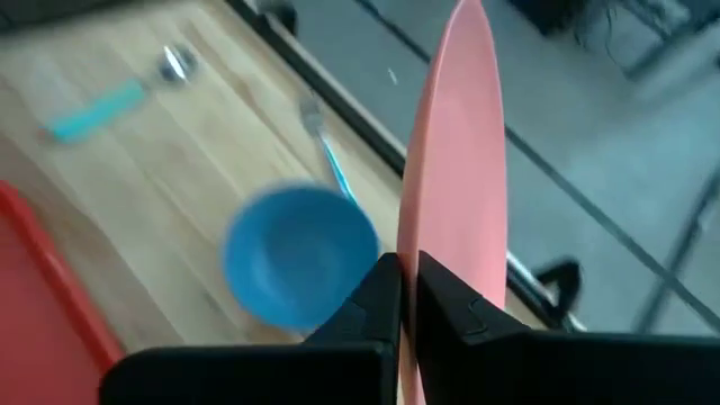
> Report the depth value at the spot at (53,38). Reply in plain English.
From the lens, the spot at (53,38) is about 0.471 m away.
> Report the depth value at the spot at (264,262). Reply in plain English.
From the lens, the spot at (264,262) is about 0.388 m away.
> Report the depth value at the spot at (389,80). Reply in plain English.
From the lens, the spot at (389,80) is about 1.900 m away.
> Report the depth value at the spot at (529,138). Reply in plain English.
From the lens, the spot at (529,138) is about 1.962 m away.
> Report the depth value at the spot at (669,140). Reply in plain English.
From the lens, the spot at (669,140) is about 2.322 m away.
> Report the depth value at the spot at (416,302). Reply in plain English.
From the lens, the spot at (416,302) is about 0.084 m away.
